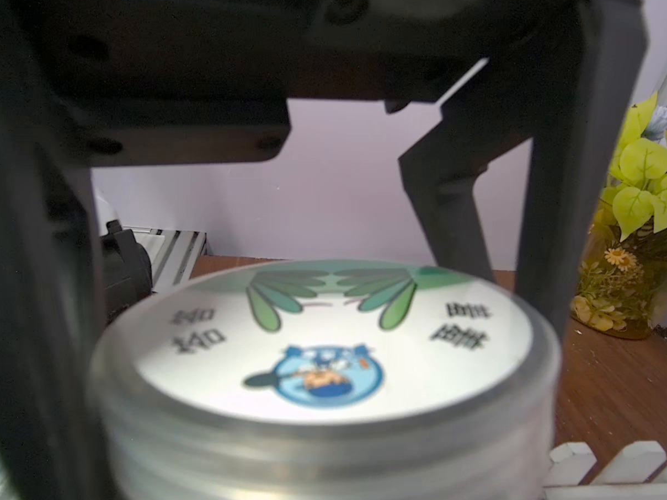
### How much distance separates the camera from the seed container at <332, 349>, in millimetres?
Approximately 64 millimetres.

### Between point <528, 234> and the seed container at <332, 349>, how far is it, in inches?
Approximately 2 inches.

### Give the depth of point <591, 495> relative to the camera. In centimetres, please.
Approximately 17 centimetres.

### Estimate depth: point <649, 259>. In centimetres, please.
Approximately 51 centimetres.

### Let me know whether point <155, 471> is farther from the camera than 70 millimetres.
Nope.

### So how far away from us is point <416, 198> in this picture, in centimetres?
Approximately 13 centimetres.

